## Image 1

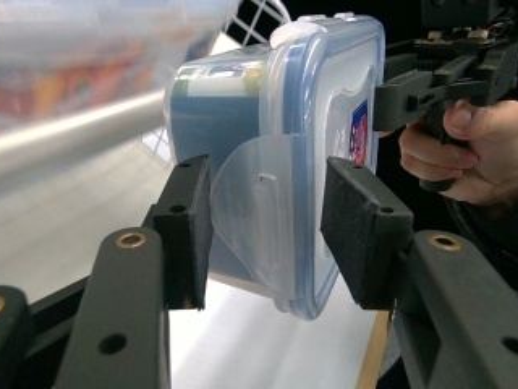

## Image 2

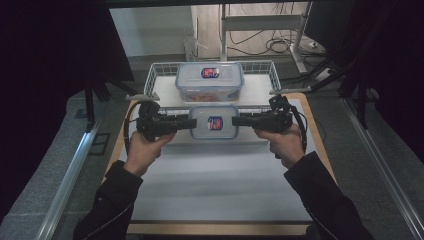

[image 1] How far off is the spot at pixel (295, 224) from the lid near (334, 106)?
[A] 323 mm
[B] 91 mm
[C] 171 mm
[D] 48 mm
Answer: [D] 48 mm
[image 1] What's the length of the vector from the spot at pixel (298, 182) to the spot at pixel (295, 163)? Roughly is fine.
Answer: 6 mm
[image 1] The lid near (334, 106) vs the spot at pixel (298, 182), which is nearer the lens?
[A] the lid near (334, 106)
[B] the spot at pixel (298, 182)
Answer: [B] the spot at pixel (298, 182)
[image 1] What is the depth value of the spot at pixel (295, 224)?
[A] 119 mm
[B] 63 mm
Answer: [A] 119 mm
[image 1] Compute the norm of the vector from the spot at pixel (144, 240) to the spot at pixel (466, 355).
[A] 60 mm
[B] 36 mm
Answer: [A] 60 mm
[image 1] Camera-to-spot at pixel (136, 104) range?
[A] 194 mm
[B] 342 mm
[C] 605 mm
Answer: [A] 194 mm
